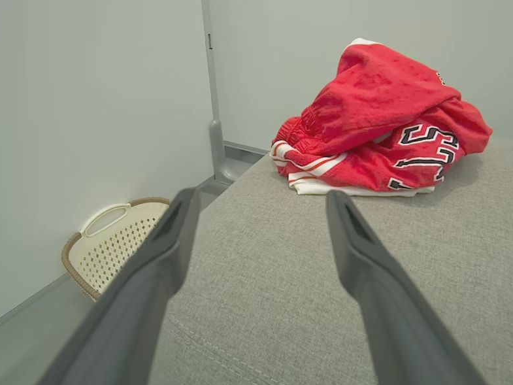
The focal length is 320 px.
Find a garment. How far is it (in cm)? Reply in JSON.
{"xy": [387, 126], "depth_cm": 32.1}
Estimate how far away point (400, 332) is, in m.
0.063
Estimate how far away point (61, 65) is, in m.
0.512
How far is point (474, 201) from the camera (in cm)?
32.3
